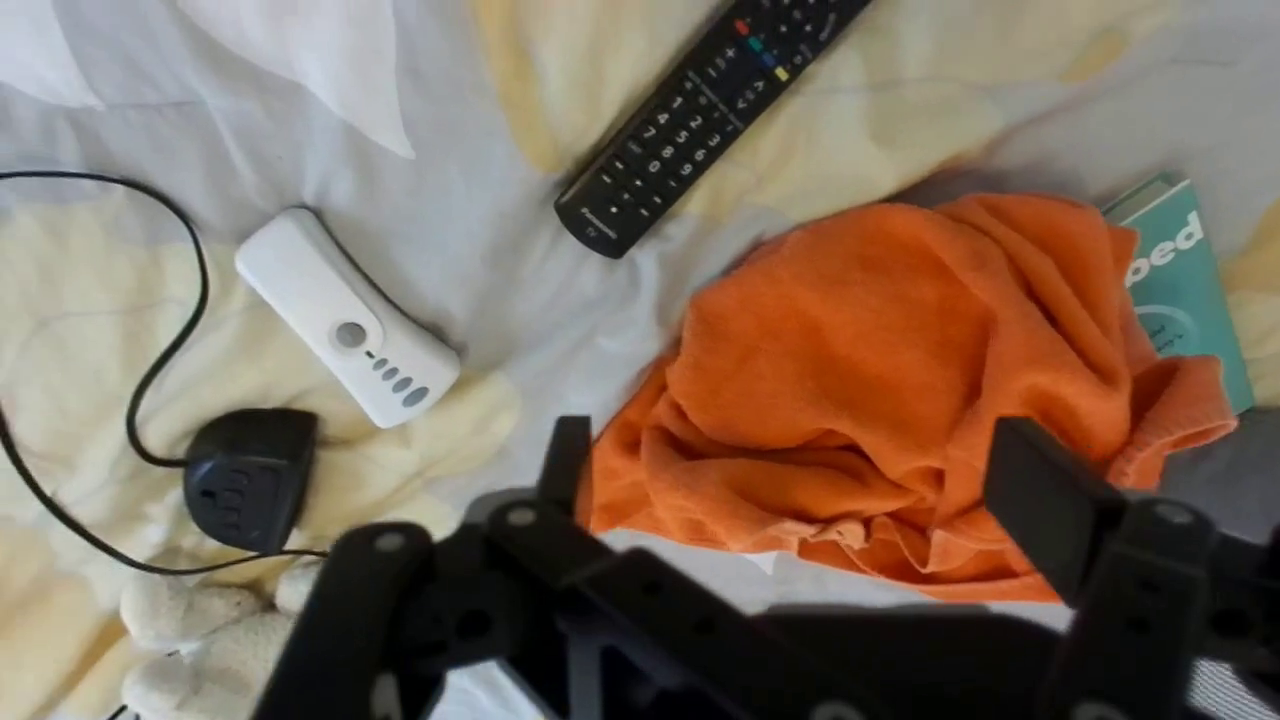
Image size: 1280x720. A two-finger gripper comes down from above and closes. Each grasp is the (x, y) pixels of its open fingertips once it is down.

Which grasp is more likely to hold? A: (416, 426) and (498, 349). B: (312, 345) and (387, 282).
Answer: B

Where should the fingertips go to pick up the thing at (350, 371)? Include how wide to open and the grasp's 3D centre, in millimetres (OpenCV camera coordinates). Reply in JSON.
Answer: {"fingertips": [[340, 391], [422, 301]], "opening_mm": 78, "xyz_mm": [-155, -9, 428]}

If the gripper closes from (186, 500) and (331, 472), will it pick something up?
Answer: Yes

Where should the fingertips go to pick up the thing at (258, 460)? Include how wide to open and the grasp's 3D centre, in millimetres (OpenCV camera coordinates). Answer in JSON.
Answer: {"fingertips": [[170, 466], [322, 497]], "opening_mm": 87, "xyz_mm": [-248, 75, 460]}

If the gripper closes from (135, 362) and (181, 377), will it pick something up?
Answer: Yes

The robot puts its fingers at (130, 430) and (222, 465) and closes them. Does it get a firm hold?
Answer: No

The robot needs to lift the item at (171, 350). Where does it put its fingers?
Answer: [[126, 367], [177, 388]]

